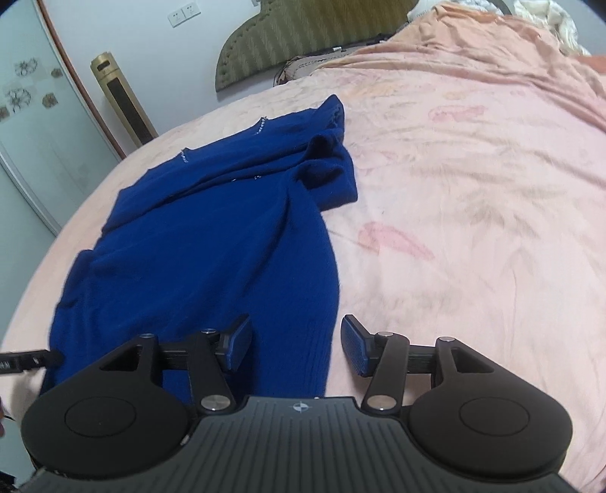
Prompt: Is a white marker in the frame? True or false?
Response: False

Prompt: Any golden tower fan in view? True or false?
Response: True

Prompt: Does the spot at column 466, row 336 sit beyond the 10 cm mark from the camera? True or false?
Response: True

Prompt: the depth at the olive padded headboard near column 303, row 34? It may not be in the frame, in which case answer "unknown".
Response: About 116.4 cm

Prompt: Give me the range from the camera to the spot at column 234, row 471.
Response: About 3.7 cm

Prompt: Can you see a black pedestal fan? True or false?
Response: False

